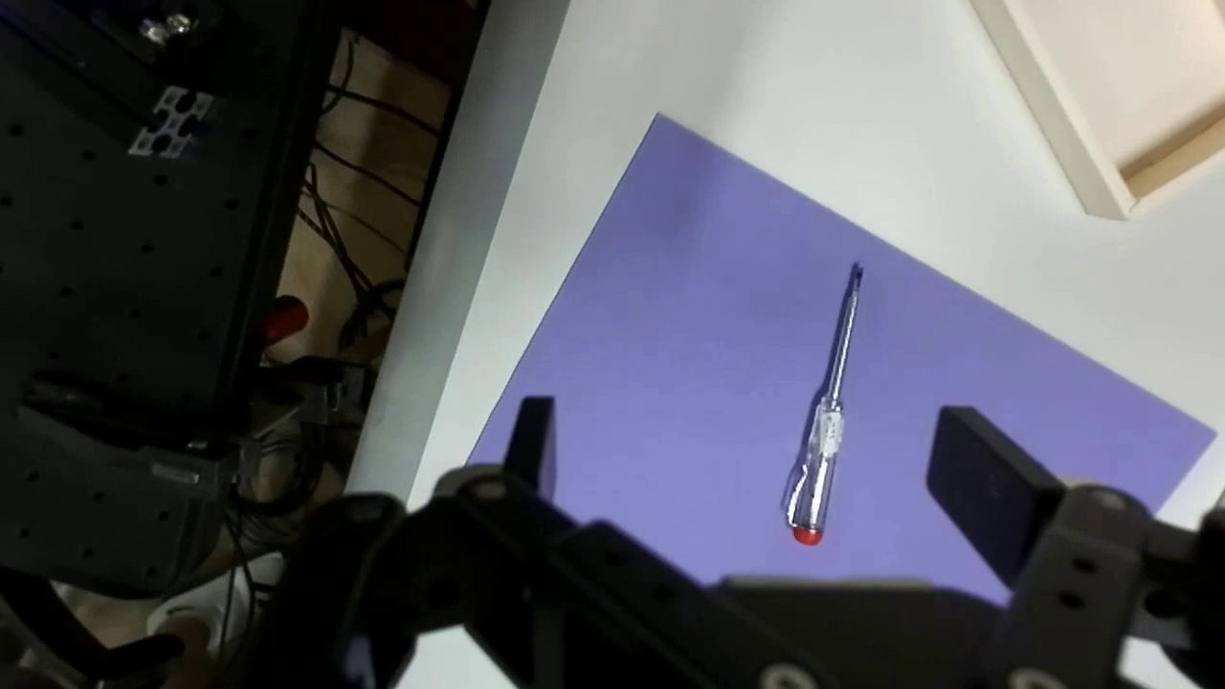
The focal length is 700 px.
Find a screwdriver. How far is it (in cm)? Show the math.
Pixel: (826, 431)
Endpoints: (798, 542), (854, 263)
Size in pixels = √((854 - 798)² + (542 - 263)²) = 285 px
True size ≈ 14.3 cm
Depth = focal length × true size / size in pixels = 700 × 14.3 / 285 = 35.1 cm
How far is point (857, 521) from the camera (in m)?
0.367
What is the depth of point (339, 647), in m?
0.081
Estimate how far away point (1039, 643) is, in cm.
7.5
